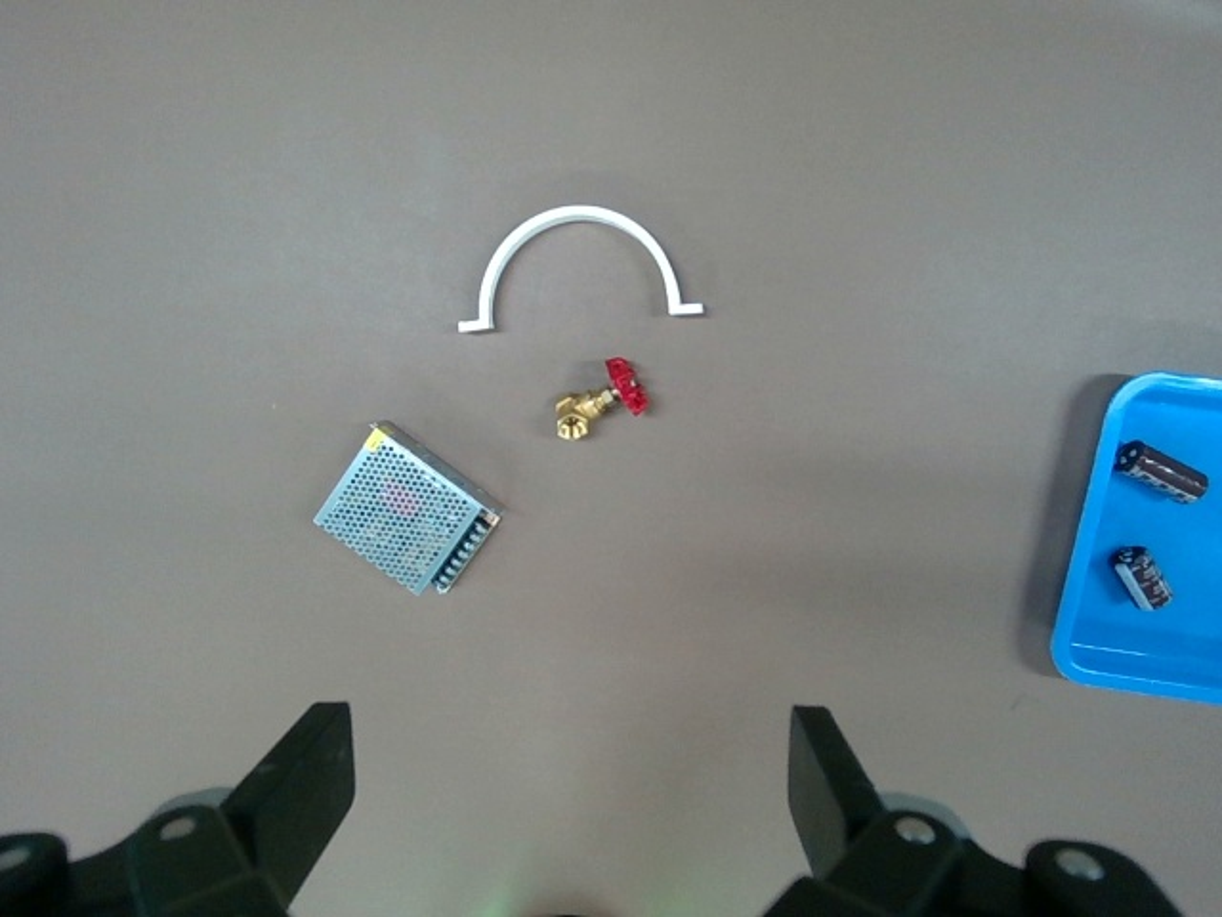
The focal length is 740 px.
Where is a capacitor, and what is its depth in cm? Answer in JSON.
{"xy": [1142, 581], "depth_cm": 59.8}
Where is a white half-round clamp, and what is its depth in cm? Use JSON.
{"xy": [566, 214], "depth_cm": 59.2}
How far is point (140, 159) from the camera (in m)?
0.62
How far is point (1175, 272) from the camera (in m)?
0.59
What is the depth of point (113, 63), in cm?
60.8
